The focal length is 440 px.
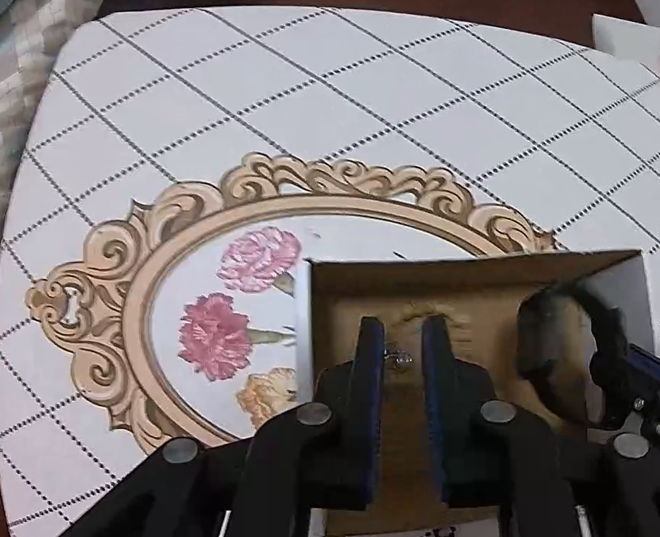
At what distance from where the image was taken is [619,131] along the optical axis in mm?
274

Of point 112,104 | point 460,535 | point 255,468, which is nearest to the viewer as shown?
point 255,468

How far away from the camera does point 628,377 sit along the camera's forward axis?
144 mm

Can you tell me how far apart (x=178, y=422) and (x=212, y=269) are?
9.1cm

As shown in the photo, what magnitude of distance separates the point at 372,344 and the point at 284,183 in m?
0.168

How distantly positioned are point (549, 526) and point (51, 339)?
0.275 m

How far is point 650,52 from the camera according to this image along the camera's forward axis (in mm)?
571

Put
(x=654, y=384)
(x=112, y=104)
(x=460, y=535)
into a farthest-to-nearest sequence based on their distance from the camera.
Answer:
(x=112, y=104) > (x=460, y=535) > (x=654, y=384)

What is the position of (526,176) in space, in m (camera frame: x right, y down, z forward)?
(0.131, -0.060, 0.263)

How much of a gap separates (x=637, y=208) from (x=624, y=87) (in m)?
0.115

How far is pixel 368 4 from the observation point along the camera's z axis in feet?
2.682

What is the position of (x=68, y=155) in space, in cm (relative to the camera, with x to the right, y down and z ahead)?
(-18.6, -7.1, 25.5)

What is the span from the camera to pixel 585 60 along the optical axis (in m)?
0.287

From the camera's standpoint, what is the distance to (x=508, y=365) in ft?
0.770

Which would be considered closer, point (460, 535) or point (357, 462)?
point (357, 462)

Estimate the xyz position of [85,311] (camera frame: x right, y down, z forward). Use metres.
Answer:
(-0.151, 0.030, 0.236)

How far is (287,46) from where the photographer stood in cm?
27.6

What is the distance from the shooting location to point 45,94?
0.865 feet

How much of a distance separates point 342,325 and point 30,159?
0.250 metres

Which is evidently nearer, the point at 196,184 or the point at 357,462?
the point at 357,462

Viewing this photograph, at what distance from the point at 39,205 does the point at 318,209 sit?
0.194 meters

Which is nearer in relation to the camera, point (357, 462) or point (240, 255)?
point (357, 462)

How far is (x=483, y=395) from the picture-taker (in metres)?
0.087
